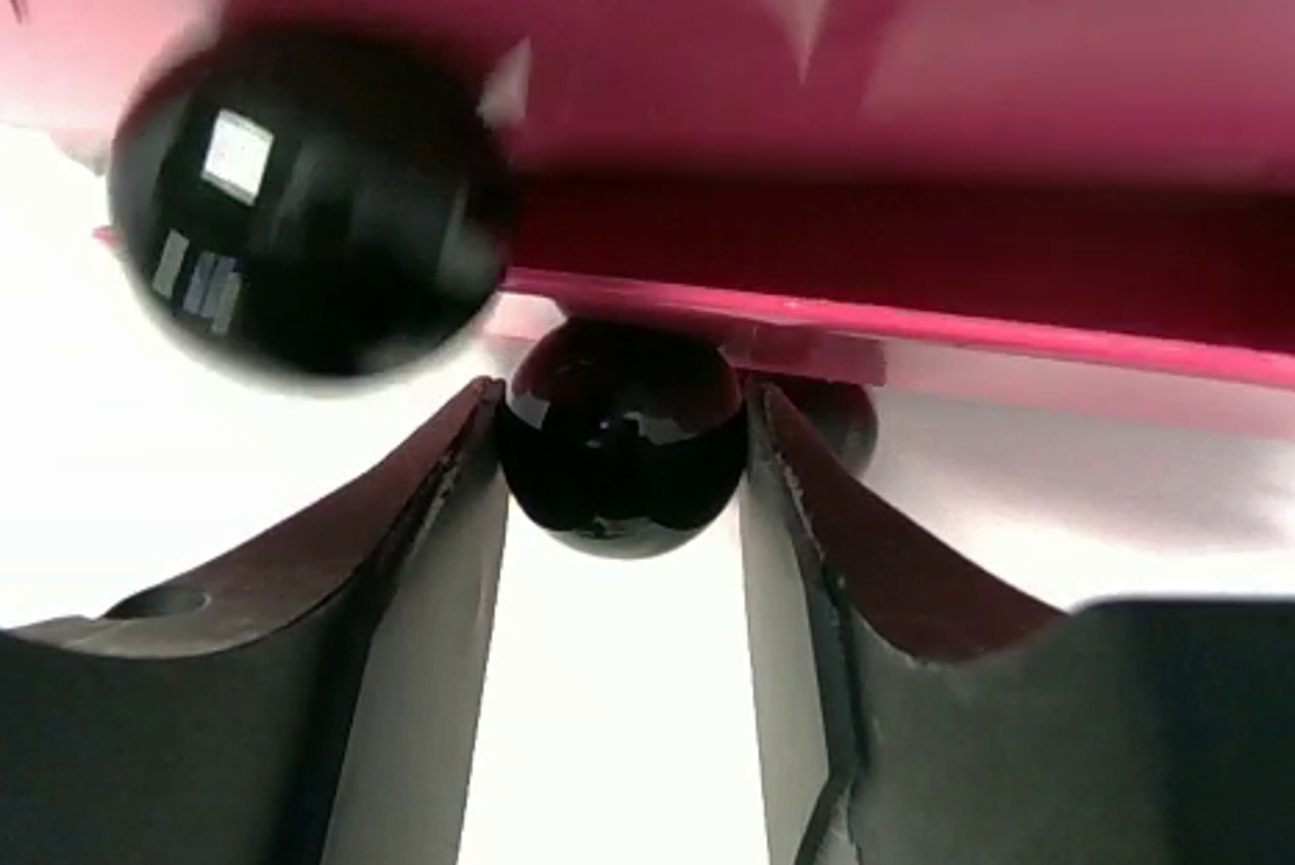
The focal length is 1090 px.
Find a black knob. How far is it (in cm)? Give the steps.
Location: (312, 187)
Edges: (109, 203), (509, 203)
Size in pixels = 509 - 109 = 400 px
True size: about 3.3 cm
Depth = focal length * true size / size in pixels = 1090 * 3.3 / 400 = 9.0 cm
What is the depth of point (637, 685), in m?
0.223
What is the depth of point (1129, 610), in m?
0.034
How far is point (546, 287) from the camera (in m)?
0.121
